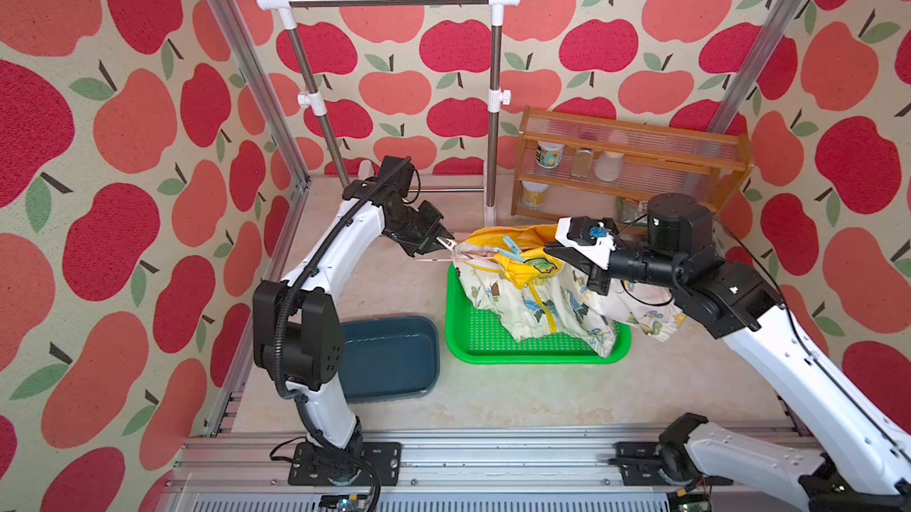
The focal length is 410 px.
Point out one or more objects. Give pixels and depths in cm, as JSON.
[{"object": "small glass jar", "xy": [583, 155], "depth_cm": 97.0}, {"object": "white plastic bottle", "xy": [607, 164], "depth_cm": 100.4}]
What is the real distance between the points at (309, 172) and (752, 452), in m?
1.230
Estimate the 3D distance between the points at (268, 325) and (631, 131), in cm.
83.7
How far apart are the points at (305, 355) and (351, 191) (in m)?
0.254
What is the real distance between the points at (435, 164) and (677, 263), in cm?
86.3
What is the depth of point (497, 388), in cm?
84.4
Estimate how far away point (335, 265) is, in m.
0.521
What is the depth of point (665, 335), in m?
0.695
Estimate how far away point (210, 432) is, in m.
0.831
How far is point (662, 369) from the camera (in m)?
0.874
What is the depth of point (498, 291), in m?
0.884
